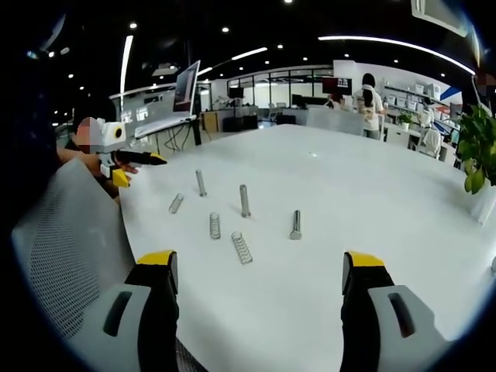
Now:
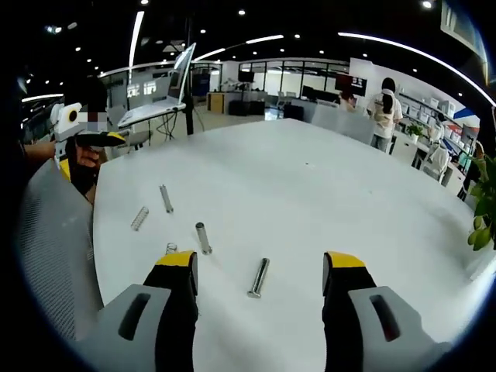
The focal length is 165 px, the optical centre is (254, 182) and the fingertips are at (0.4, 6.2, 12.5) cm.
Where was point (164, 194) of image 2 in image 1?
[199, 179]
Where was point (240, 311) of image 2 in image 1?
[287, 251]
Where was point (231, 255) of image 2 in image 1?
[267, 214]
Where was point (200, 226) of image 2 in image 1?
[242, 188]
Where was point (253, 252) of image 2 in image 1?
[285, 210]
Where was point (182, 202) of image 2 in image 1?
[212, 188]
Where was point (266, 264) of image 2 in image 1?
[298, 214]
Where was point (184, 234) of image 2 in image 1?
[221, 208]
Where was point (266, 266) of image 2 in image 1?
[298, 215]
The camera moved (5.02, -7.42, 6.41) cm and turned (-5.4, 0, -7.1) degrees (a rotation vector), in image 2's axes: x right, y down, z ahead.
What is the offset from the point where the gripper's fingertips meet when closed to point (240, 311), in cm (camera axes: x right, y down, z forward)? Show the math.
Match in image 1: (287, 251)
Lens distortion: too large to triangulate
Depth by eye ≈ 15.0 cm
Right of the camera ≈ -1.7 cm
Down from the camera ≈ 15.3 cm
Offset = (right, down, depth) - fingertips = (-1.7, 15.3, 15.0) - (0.4, 6.2, 12.5) = (-2.1, 9.1, 2.5) cm
Between the fingers? no
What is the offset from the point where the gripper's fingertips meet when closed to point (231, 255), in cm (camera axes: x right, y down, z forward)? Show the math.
Match in image 1: (267, 214)
Lens distortion: too large to triangulate
Depth by eye ≈ 22.0 cm
Right of the camera ≈ -3.4 cm
Down from the camera ≈ 10.5 cm
Offset = (right, down, depth) - fingertips = (-3.4, 10.5, 22.0) - (0.4, 6.2, 12.5) = (-3.8, 4.3, 9.5) cm
Between the fingers? no
